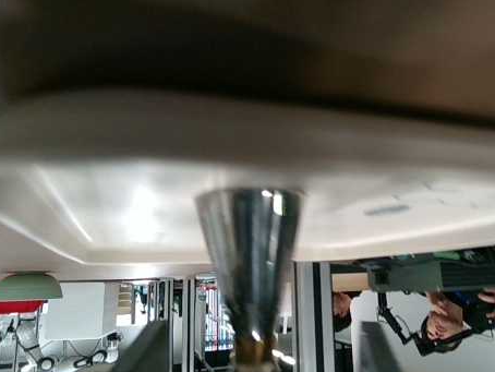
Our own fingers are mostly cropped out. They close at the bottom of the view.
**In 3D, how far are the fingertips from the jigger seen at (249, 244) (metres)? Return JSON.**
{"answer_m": 0.054}

